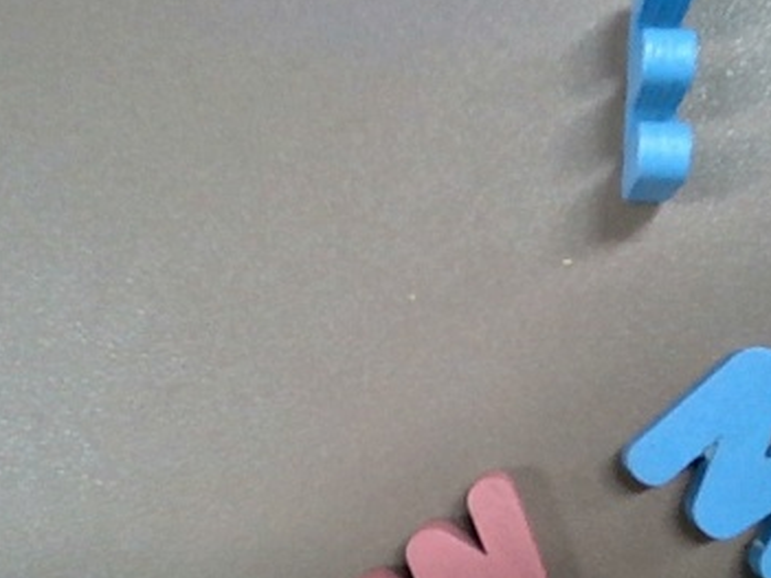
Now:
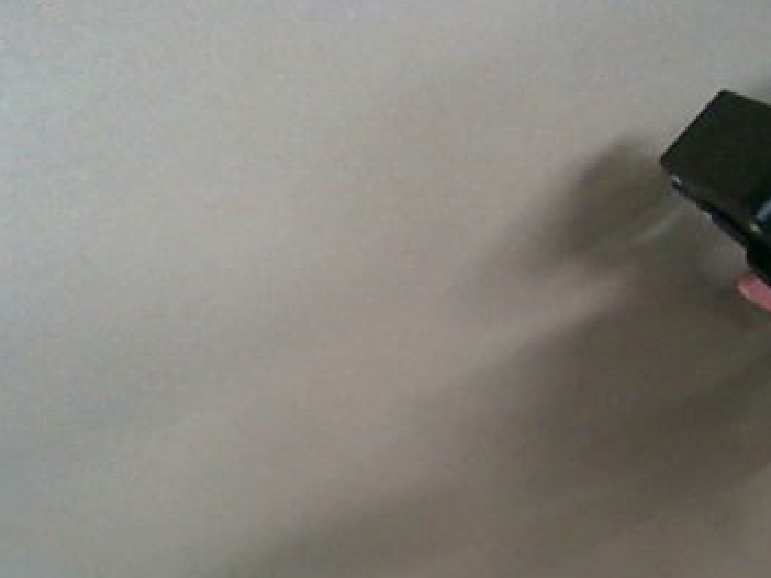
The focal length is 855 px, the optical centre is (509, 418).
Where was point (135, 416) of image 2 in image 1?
out of view
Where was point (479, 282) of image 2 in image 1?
out of view
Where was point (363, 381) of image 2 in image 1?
out of view
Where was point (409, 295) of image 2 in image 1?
out of view
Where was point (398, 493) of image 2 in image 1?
out of view
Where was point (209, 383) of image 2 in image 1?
out of view
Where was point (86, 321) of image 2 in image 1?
out of view
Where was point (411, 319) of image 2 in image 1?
out of view
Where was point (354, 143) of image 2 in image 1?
out of view
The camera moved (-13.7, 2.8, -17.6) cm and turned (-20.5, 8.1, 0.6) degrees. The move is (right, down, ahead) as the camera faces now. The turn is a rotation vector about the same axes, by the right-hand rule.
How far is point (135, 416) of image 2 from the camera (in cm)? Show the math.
Match in image 1: out of view, so can't triangulate
Depth: about 31.4 cm
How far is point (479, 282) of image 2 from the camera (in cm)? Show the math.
Match in image 1: out of view, so can't triangulate
Depth: about 31.1 cm
